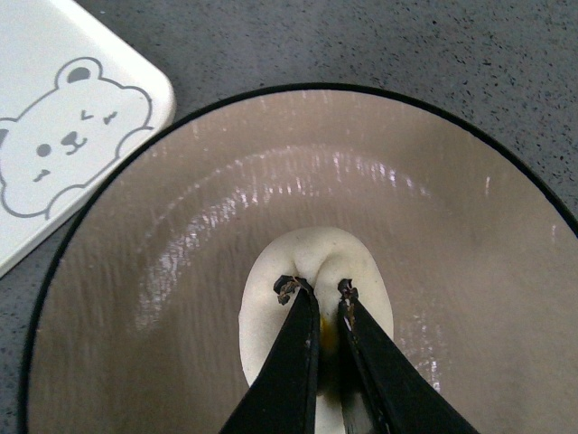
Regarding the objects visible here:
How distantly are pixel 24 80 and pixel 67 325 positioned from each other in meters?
0.210

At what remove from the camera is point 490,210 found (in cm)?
14.8

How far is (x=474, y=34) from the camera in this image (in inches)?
8.97

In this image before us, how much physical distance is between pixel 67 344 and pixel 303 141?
0.132 meters

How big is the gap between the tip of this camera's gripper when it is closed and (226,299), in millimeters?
74

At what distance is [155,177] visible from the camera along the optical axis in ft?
0.541

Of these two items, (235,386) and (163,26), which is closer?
(235,386)

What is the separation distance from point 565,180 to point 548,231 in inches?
2.85

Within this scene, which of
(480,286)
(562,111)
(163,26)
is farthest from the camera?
(163,26)

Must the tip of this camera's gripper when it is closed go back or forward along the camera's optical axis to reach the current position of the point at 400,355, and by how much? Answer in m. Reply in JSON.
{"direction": "back", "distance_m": 0.028}

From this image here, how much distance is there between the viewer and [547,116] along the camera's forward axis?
202mm

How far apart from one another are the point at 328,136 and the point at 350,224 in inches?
1.68

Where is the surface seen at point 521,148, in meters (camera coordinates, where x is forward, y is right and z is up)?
(0.196, 0.128, 0.040)

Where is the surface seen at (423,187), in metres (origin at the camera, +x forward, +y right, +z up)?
(0.162, 0.060, 0.016)

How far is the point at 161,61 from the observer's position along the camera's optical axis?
0.251m

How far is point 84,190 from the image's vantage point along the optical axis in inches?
8.18

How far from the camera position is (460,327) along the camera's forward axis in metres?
0.147

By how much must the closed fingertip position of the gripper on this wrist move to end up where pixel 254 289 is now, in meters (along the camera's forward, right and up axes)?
(0.003, -0.019, 0.002)

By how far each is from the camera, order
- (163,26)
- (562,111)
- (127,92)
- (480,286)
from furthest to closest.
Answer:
(163,26) > (127,92) > (562,111) > (480,286)

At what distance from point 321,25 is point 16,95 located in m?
0.220

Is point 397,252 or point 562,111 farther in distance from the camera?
point 562,111

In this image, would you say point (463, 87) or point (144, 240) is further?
point (463, 87)

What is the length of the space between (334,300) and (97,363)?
0.368 feet

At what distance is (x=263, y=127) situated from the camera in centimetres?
16.9

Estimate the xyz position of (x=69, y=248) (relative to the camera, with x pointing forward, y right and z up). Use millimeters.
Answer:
(151, -93, -11)

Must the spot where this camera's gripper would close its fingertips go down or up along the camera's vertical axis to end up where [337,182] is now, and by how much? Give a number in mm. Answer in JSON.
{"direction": "up", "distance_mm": 40}

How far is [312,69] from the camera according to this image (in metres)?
0.231
